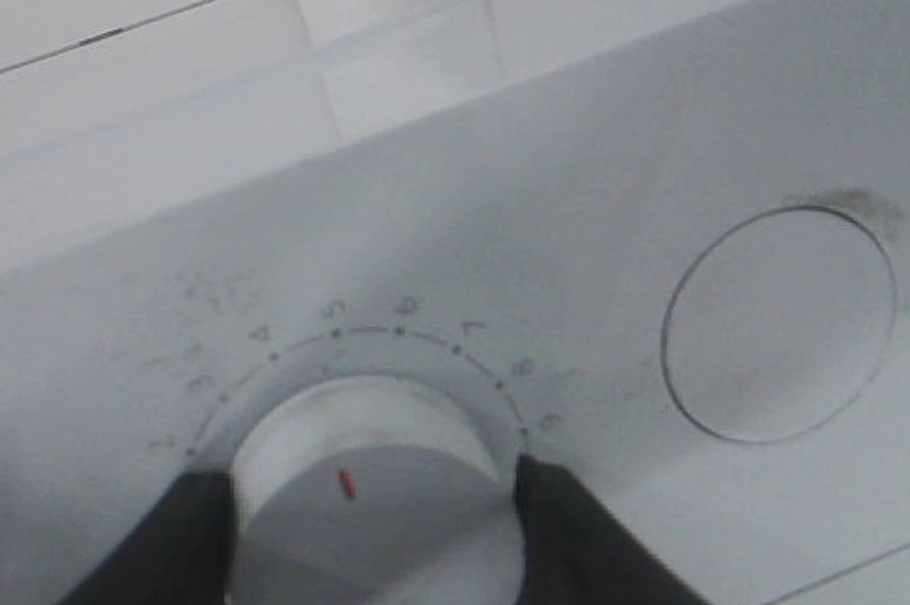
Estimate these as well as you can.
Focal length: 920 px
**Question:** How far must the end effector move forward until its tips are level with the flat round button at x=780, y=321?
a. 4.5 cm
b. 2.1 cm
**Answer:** b

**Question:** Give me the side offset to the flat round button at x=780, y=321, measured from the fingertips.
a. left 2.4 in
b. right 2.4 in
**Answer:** b

